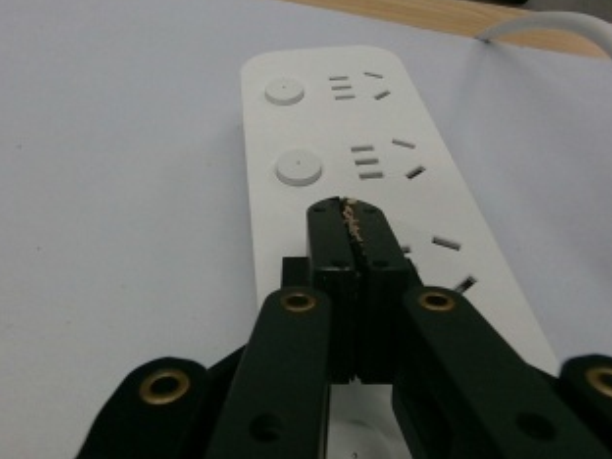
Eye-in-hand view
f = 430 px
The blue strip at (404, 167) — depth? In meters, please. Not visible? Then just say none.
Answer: none
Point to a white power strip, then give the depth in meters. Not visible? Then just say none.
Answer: (359, 171), 0.131 m
